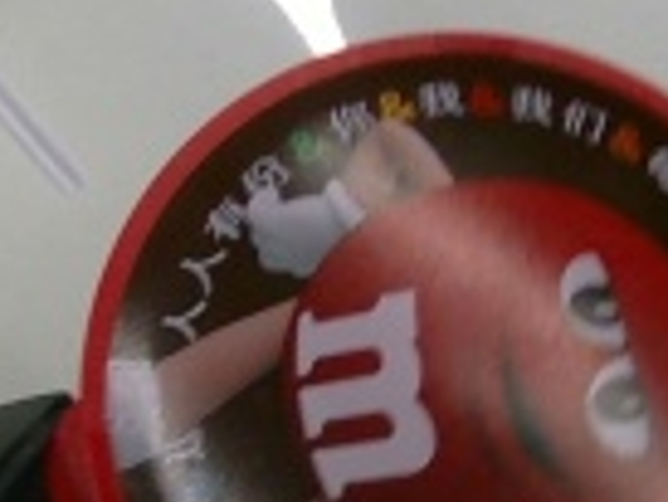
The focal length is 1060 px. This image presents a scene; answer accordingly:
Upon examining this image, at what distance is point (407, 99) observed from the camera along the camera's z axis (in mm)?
93

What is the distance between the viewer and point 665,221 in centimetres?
9.1

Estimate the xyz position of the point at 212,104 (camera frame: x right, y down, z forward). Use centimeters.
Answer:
(-1.9, -2.3, 17.7)

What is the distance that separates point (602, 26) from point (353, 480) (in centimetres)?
12.6

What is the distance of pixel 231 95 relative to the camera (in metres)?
0.178

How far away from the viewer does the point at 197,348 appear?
0.087m

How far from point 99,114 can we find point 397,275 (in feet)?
0.322

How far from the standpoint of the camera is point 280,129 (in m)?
0.092

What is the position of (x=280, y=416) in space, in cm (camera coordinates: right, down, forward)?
(-0.4, 1.4, 8.6)

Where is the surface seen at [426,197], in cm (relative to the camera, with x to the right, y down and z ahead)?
(0.8, -0.4, 9.1)

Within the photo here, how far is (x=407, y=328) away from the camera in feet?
0.289

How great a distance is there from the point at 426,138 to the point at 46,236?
0.301ft

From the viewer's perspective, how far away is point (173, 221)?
90 millimetres

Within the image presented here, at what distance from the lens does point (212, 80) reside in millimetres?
178

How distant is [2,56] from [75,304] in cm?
4.3

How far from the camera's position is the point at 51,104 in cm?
17.5
